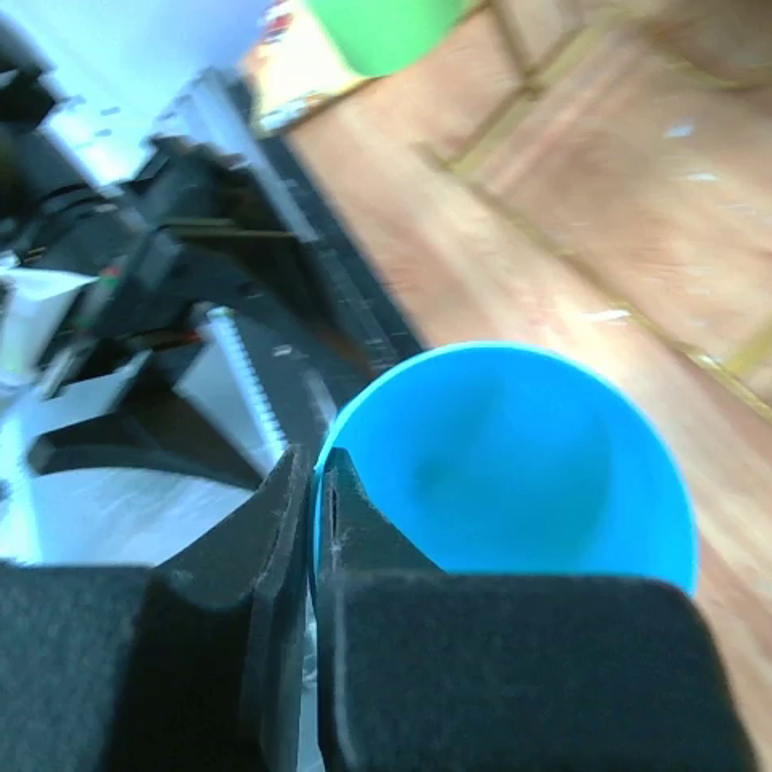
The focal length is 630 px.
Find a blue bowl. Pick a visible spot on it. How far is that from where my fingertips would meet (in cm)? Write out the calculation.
Where the fingertips would meet: pixel (318, 464), depth ≈ 14.9 cm
Blue bowl: pixel (505, 459), depth ≈ 16.2 cm
Forward = object depth - fingertip depth = 16.2 - 14.9 = 1.3 cm
Right of the fingertips ≈ 4.8 cm
Down from the fingertips ≈ 0.0 cm
Total distance = sqrt(forward^2 + right^2 + down^2) = sqrt(1.3^2 + 4.8^2 + 0.0^2) = 5.0 cm
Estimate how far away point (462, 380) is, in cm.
15.3
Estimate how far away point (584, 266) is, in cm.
42.9
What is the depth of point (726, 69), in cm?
40.9
